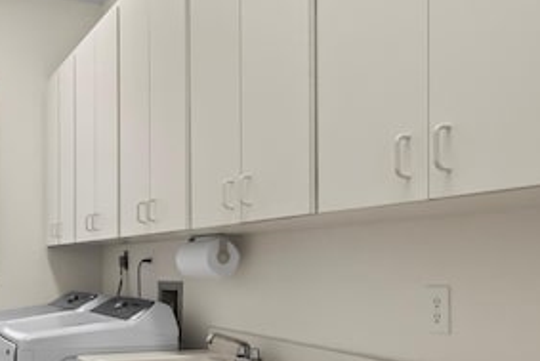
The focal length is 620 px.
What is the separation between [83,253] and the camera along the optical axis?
3766 mm

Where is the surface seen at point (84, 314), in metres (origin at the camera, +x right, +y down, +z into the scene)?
(-0.90, 0.64, 2.84)

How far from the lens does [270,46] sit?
170 cm

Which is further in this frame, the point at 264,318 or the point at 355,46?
the point at 264,318

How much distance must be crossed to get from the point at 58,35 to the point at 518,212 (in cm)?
319

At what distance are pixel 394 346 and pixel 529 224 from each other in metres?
0.49

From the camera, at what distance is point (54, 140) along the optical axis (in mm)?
3477

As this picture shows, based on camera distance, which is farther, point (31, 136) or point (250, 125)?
point (31, 136)

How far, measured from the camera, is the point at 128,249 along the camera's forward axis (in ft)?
11.1

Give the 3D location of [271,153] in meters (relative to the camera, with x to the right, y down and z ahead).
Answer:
(0.00, -0.07, 1.66)

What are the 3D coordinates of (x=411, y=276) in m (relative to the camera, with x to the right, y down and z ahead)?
(0.36, 0.25, 1.66)

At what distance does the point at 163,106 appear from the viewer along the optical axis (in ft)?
7.36

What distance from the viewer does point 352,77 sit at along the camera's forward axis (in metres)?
1.43

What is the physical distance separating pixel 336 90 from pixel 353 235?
545mm

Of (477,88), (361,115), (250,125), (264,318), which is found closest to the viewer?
(477,88)

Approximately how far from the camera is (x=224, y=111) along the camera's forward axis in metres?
1.88

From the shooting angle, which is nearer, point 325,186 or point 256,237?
point 325,186

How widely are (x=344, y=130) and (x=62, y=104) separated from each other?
236cm

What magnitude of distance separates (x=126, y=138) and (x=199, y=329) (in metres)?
0.88

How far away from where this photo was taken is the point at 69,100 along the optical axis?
3247 millimetres

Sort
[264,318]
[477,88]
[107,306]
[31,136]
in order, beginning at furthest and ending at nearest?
[31,136] → [107,306] → [264,318] → [477,88]

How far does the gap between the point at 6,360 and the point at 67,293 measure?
131 cm

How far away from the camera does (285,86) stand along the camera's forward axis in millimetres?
1632
